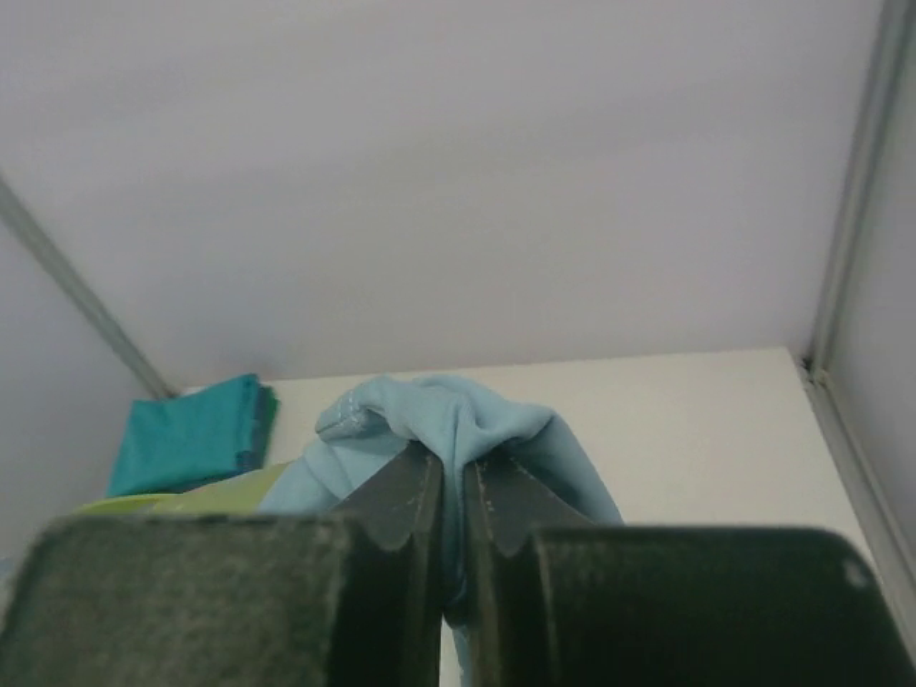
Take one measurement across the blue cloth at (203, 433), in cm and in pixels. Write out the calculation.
Physical span ≈ 22.5 cm
Edges: (120, 453), (256, 421)
Apparent span = sqrt((256 - 120)^2 + (453 - 421)^2) = 140 px
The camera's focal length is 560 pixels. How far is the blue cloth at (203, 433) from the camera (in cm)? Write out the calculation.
Distance from the camera = focal length * physical span / apparent span = 560 * 22.5 / 140 = 90.0 cm
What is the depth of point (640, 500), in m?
0.72
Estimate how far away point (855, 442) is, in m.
0.71
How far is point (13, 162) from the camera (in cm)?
82.1
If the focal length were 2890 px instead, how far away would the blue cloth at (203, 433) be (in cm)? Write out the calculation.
Distance from the camera = focal length * physical span / apparent span = 2890 * 22.5 / 140 = 464.5 cm
